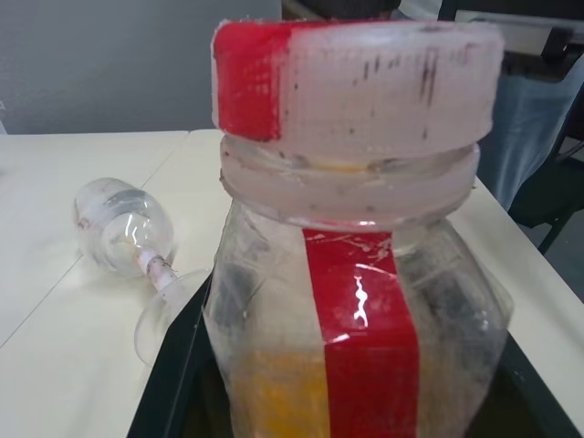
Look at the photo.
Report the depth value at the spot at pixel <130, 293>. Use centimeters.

Around 26.8 centimeters.

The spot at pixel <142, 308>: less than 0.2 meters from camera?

no

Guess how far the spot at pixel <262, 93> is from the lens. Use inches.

Looks like 2.6 inches.

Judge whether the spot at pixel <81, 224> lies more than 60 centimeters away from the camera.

no

